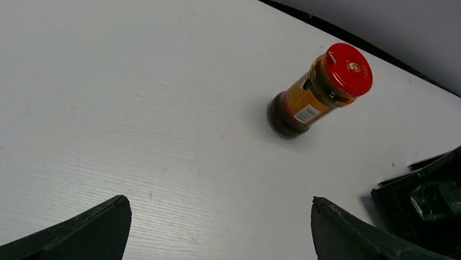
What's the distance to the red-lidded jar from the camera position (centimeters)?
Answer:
34.5 cm
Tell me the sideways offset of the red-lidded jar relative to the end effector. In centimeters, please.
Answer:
right by 11.9 cm
